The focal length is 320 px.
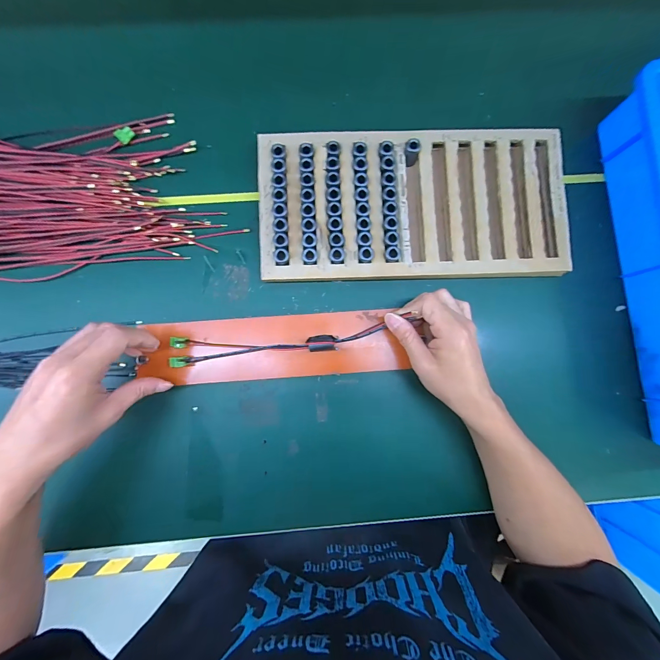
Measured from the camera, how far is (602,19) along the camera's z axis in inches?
15.98

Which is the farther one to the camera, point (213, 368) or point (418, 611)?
point (213, 368)

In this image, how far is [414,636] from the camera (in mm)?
231

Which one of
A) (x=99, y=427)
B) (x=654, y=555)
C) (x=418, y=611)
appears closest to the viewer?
(x=418, y=611)

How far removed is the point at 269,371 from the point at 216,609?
21.9cm

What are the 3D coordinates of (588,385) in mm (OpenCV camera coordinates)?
(314, 67, 386)

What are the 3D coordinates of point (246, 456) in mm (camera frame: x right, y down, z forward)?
(-97, 145, 366)

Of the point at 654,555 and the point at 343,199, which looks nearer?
the point at 343,199

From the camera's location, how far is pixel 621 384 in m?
0.375

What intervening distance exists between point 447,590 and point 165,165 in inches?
21.27

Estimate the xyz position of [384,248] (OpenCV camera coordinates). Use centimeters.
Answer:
(6.2, -9.3, 36.4)

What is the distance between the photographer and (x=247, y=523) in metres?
0.361

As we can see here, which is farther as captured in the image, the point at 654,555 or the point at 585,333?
the point at 654,555

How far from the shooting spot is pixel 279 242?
35.5cm

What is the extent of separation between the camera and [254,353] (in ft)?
1.181

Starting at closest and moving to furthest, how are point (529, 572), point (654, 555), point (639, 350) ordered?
point (529, 572)
point (639, 350)
point (654, 555)

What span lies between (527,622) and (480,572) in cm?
4.8

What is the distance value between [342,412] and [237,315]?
17.0cm

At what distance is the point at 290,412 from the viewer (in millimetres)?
371

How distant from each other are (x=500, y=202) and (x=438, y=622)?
412mm

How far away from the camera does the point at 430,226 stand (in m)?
0.368

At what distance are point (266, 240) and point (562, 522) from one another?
41.6 centimetres

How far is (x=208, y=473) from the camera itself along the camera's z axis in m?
0.362
